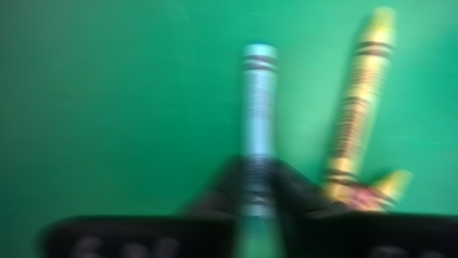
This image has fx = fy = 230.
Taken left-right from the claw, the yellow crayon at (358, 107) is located 5 cm to the right.
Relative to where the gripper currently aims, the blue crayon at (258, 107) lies 0 cm to the right and 3 cm up.
